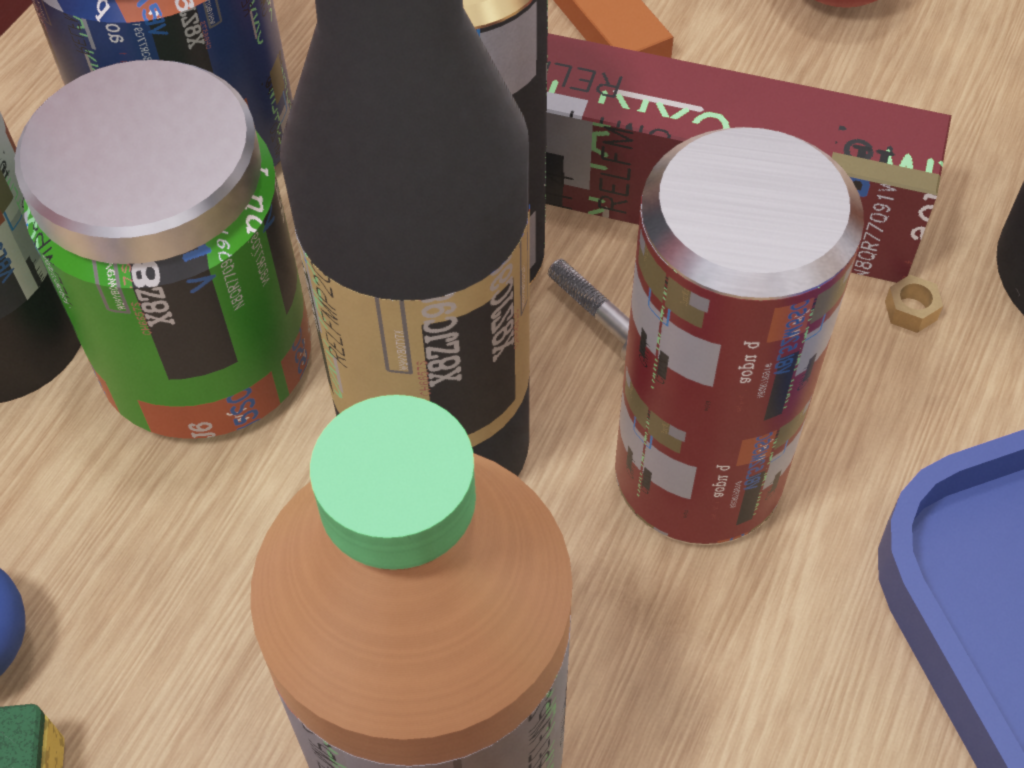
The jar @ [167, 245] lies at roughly 37 cm from the camera.
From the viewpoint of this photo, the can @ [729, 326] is 33 cm away.
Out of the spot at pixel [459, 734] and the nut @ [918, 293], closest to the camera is the spot at pixel [459, 734].
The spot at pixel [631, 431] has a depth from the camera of 40 cm.
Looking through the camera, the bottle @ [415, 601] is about 27 cm away.
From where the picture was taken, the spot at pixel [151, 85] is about 40 cm away.
